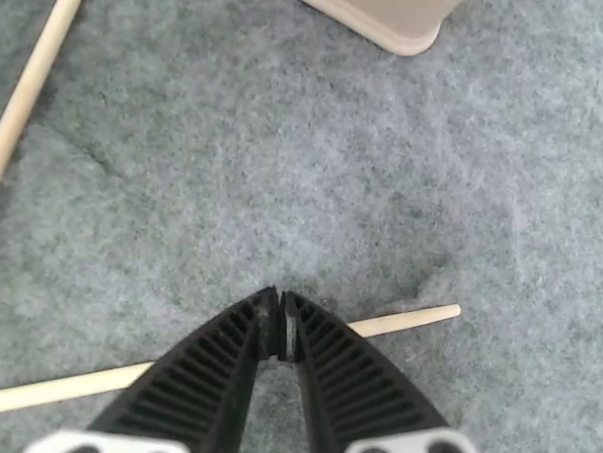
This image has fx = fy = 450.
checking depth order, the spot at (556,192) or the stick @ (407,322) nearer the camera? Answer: stick @ (407,322)
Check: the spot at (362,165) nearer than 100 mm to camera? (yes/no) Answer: no
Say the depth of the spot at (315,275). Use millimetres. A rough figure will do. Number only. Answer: 156
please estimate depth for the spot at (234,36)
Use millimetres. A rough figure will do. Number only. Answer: 161
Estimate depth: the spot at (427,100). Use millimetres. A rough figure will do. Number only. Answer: 181
